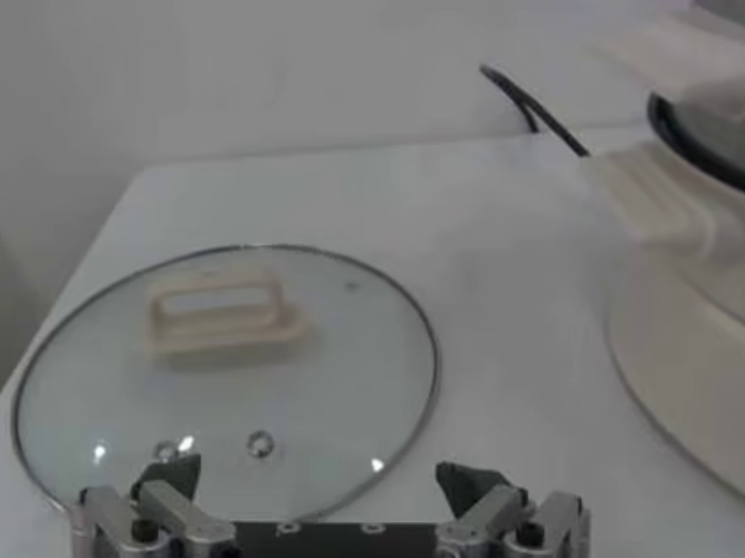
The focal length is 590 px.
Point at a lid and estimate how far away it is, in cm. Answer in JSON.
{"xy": [248, 358], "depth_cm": 38.9}
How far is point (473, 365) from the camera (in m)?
0.375
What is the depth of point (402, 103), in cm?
63.1
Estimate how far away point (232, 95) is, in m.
0.625
